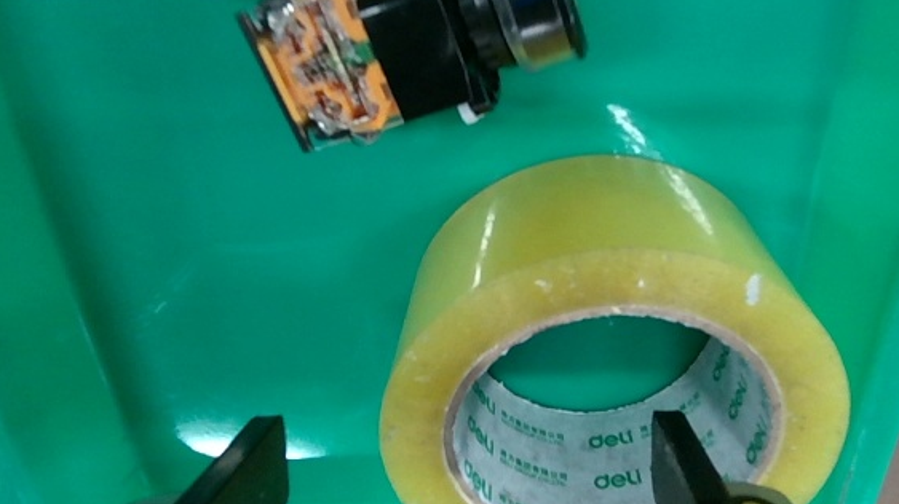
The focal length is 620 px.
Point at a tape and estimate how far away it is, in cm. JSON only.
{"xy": [612, 361], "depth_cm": 19.6}
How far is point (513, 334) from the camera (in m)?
0.13
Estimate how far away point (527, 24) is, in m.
0.12
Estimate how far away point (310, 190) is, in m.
0.17
